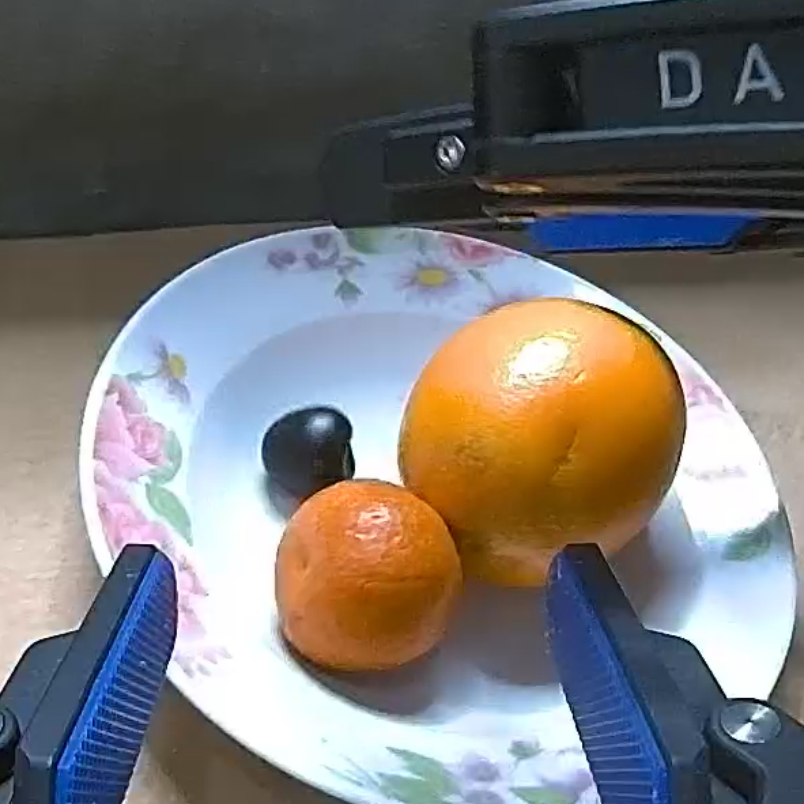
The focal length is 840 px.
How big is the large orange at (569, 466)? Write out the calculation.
True size ≈ 6.0 cm
Edges: (468, 324), (624, 544)
Apparent size = √((624 − 468)² + (544 − 324)²) = 270 px
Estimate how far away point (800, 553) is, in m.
0.23
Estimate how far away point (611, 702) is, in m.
0.09
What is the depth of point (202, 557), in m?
0.17
